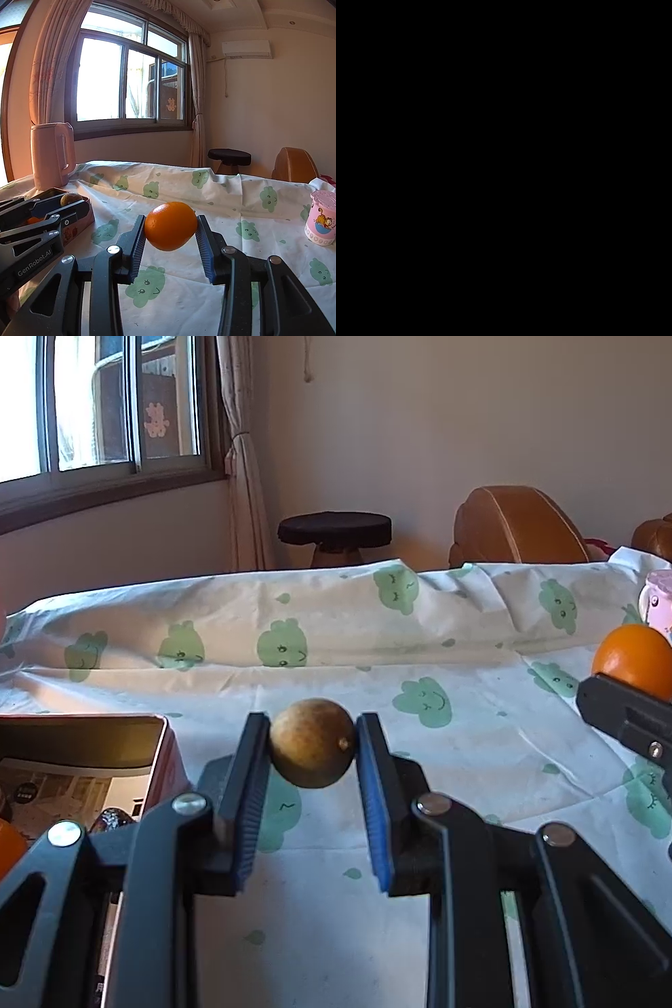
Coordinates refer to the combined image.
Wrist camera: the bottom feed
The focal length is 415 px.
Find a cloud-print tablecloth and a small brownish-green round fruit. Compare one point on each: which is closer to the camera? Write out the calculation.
Cloud-print tablecloth: pixel (460, 698), depth: about 30.3 cm
Small brownish-green round fruit: pixel (311, 742), depth: about 10.2 cm
Depths: 10.2 < 30.3
Answer: small brownish-green round fruit
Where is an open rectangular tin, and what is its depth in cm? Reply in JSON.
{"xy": [65, 723], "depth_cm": 21.8}
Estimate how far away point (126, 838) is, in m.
0.07
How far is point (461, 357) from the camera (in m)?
1.94
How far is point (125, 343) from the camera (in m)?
1.41
